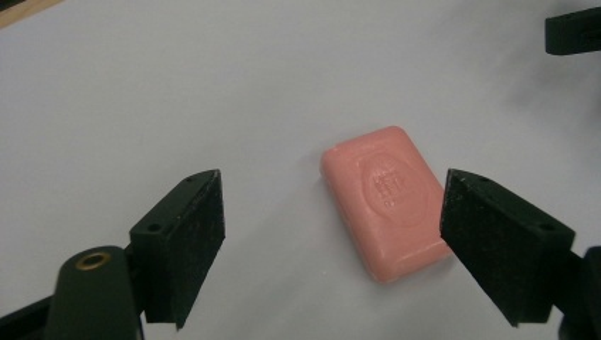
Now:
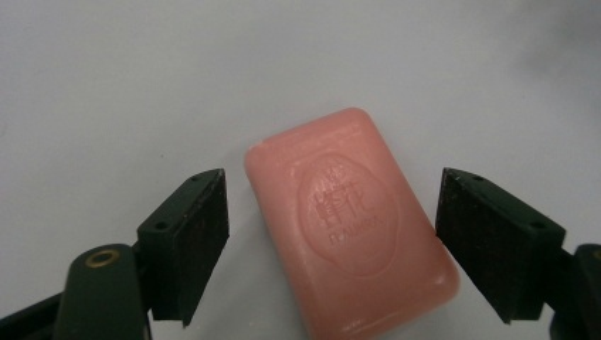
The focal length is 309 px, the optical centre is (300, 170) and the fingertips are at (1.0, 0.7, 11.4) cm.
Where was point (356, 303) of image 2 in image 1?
[404, 243]
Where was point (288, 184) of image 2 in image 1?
[355, 171]
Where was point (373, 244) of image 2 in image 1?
[413, 208]
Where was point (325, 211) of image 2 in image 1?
[380, 188]
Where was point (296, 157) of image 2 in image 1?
[359, 155]
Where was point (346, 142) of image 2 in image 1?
[391, 146]
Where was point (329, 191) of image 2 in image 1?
[382, 176]
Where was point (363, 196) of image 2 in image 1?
[405, 179]
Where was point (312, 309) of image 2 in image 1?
[375, 246]
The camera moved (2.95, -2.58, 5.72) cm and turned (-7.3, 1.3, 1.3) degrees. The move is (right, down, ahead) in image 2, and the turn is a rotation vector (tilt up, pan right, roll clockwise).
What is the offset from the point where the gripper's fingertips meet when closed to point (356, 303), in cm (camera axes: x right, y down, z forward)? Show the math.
Match in image 1: (404, 243)
Lens distortion: small
Without the rotation = (404, 243) rotated by (7.3, -1.3, -1.3) degrees = (395, 200)
Parallax in y = 200 − 303 = -103 px
Pixels from centre = 200 − 170 = 30 px
Depth = (focal length × move down − pixels from centre × move ahead) / parallax = (309 × (-2.58) − 30 × 5.72) / (-103) = (-797.22 − 171.6) / (-103) = -968.82 / (-103) = 9.4 cm
Right of the camera = (x − centre x) × depth / focal length = (356 − 300) × 9.4 / 309 = 1.7 cm
Down from the camera = (y − centre y) × depth / focal length = (303 − 170) × 9.4 / 309 = 4.0 cm
Offset = (right, down, depth) − fingertips = (1.7, 4.0, 9.4) − (1.0, 0.7, 11.4) = (0.7, 3.3, -2.0) cm
Would closing now pinch that exact spot? no
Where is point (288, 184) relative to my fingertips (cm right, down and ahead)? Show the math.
Match in image 1: (355, 171)
Lens distortion: small
Without the rotation = (355, 171) rotated by (7.3, -1.3, -1.3) degrees = (348, 130)
Parallax in x = 348 − 288 = 60 px
Pixels from centre = 348 − 300 = 48 px
Depth = (focal length × move right − pixels from centre × move ahead) / parallax = (309 × 2.95 − 48 × 5.72) / 60 = (911.55 − 274.56) / 60 = 636.99 / 60 = 10.6 cm
Right of the camera = (x − centre x) × depth / focal length = (288 − 300) × 10.6 / 309 = -0.4 cm
Down from the camera = (y − centre y) × depth / focal length = (184 − 170) × 10.6 / 309 = 0.5 cm
Offset = (right, down, depth) − fingertips = (-0.4, 0.5, 10.6) − (1.0, 0.7, 11.4) = (-1.4, -0.2, -0.8) cm
Would closing now pinch that exact spot? yes
